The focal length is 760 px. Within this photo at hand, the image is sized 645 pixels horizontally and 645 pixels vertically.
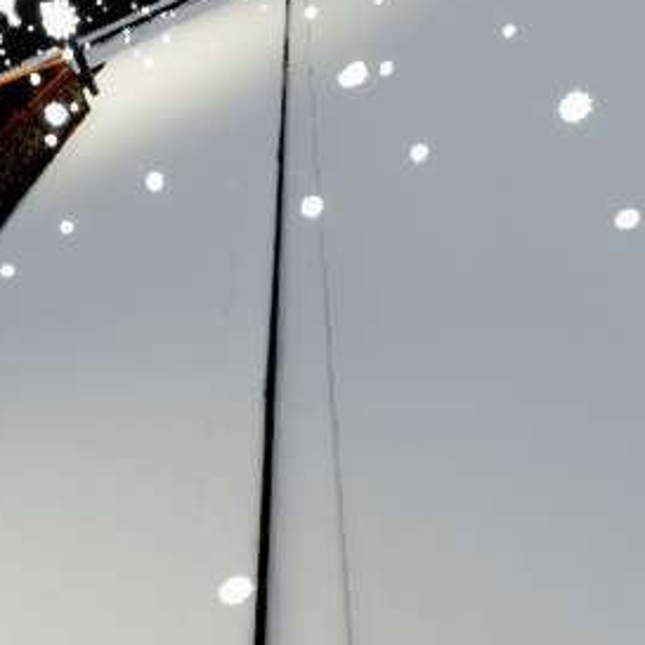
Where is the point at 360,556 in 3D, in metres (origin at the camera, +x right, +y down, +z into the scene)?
(0.19, 1.23, 3.88)

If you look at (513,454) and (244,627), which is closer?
(244,627)

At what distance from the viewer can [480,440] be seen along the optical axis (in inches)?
174

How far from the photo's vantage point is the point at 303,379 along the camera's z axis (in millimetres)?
5404

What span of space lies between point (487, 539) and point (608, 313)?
6.54ft

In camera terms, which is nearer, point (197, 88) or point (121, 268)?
point (121, 268)

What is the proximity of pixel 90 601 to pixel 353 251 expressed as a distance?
4.26 m

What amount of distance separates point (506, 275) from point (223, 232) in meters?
3.07

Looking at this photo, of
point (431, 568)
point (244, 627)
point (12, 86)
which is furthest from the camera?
point (12, 86)

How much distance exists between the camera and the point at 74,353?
6.57 m

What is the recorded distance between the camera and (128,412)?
534cm

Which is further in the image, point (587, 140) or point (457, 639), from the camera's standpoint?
point (587, 140)

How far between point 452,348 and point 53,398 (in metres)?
3.12

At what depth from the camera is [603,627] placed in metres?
3.18

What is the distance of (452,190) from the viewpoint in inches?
299

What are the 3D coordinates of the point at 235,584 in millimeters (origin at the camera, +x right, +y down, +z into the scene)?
(-283, 862, 2359)

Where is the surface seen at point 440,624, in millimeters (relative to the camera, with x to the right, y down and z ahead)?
(535, 1385, 3380)

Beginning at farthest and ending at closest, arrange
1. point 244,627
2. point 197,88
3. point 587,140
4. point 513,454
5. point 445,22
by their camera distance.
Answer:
point 197,88 → point 445,22 → point 587,140 → point 513,454 → point 244,627

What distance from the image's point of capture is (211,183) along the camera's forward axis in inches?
372

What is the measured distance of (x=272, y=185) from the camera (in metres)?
8.51

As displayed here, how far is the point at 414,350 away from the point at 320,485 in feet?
4.74

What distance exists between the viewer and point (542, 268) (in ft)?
19.4

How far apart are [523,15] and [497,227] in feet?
20.7
